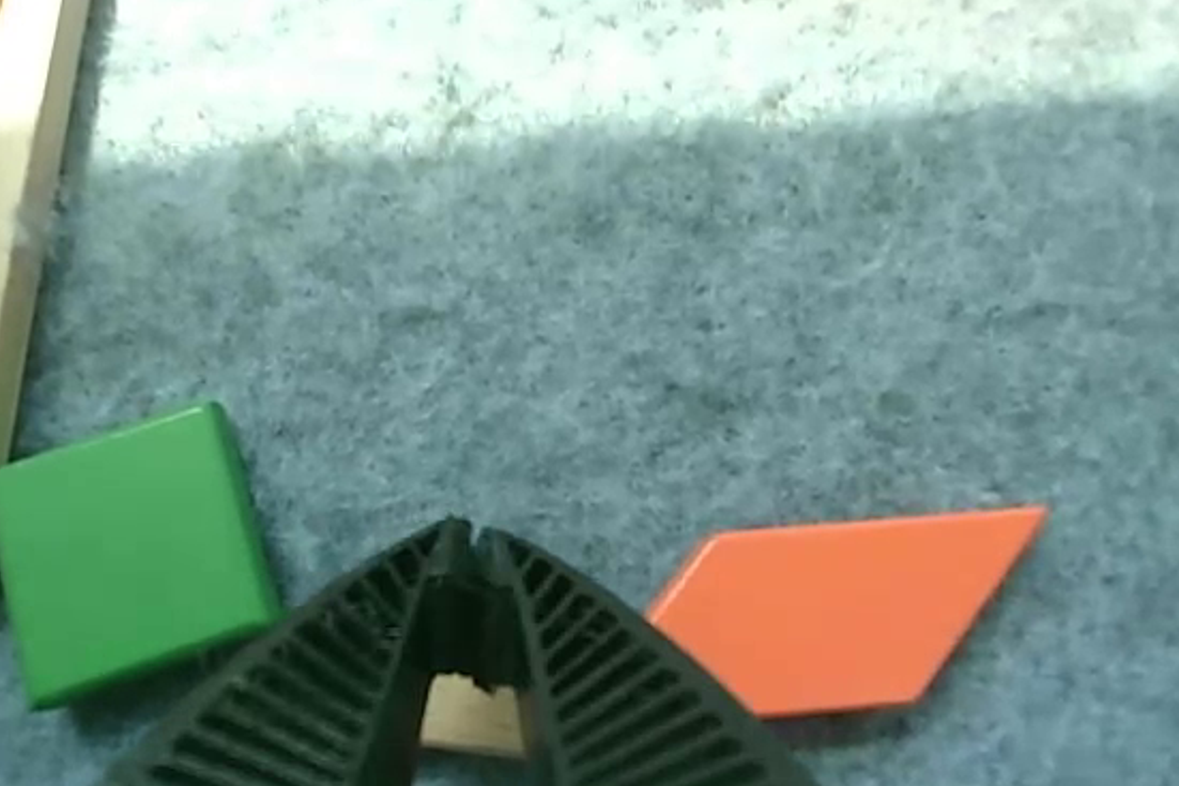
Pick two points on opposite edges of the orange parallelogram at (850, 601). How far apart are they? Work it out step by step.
Actual span ≈ 2.5 cm
Endpoints: (843, 522), (860, 710)
Span in pixels = sqrt((860 - 843)^2 + (710 - 522)^2) = 189 px
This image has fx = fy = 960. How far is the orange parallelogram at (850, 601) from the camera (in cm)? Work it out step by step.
Distance from the camera = focal length * actual span / span in pixels = 960 * 2.5 / 189 = 12.7 cm
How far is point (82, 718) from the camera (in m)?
0.14
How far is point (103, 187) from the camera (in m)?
0.16
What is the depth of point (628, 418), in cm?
15.0
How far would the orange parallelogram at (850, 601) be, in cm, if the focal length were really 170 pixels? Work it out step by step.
Distance from the camera = focal length * actual span / span in pixels = 170 * 2.5 / 189 = 2.2 cm
